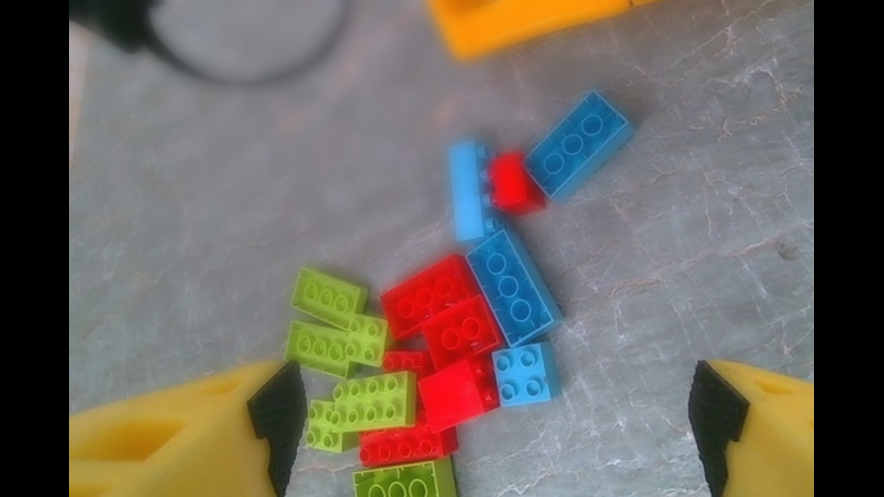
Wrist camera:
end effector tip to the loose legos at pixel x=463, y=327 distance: 9in
